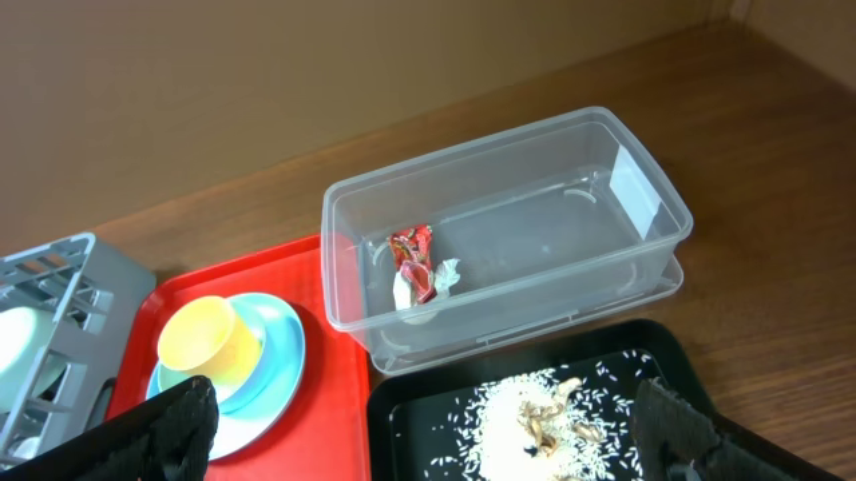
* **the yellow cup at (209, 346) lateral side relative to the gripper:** left
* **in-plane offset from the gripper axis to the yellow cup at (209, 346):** left by 20 cm; down by 18 cm
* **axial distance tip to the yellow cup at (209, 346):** 25 cm
